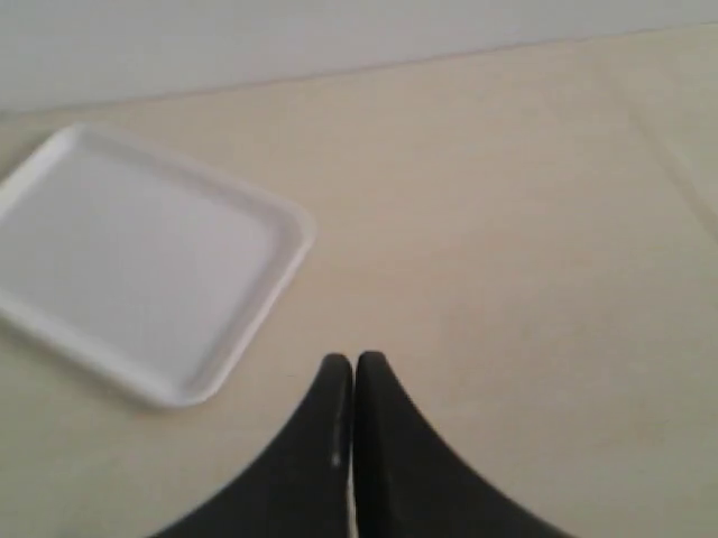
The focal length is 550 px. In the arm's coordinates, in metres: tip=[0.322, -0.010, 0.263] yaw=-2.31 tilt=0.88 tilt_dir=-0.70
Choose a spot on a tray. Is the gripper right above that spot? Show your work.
Tray: at (135, 257)
Where the gripper would land: (363, 509)
Offset right in the picture ≈ -0.187 m
Offset up in the picture ≈ 0.184 m
Picture right, in the arm's axes = (cos(yaw), sin(yaw)) = (cos(-2.31), sin(-2.31)) = (-0.674, -0.739)
Picture up, in the arm's axes = (-sin(yaw), cos(yaw)) = (0.739, -0.674)
Move = offset right × picture right + offset up × picture up = -0.187 × (-0.674, -0.739) + 0.184 × (0.739, -0.674) = (0.262, 0.014) m
Goal = tip + move = (0.322, -0.010) + (0.262, 0.014) = (0.584, 0.004) m
Distance to move = √(0.262² + 0.014²) = 0.262 m
Lined up (within 0.02 m)? 0.262 ≥ 0.02, so no
